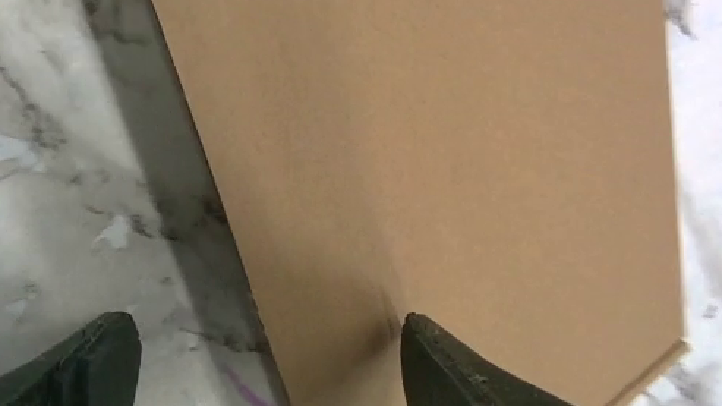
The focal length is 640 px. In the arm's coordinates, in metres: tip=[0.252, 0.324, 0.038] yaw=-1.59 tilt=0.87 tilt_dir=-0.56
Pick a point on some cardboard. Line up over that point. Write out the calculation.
Cardboard: pixel (416, 32)
Going straight down, the gripper lands at: (267, 326)
Error right in the picture: about 0.039 m
Error up in the picture: about 0.068 m
Picture right, in the arm's axes = (cos(yaw), sin(yaw)) = (cos(-1.59), sin(-1.59)) = (-0.019, -1.000)
Picture up, in the arm's axes = (-sin(yaw), cos(yaw)) = (1.000, -0.019)
Move = error right * picture right + error up * picture up = 0.039 * (-0.019, -1.000) + 0.068 * (1.000, -0.019) = (0.067, -0.040) m
Goal = tip + move = (0.252, 0.324) + (0.067, -0.040) = (0.319, 0.284) m
Distance to move = sqrt(0.067^2 + (-0.040)^2) = 0.078 m
Lined up before the move (within 0.02 m)? 0.078 >= 0.02, so no
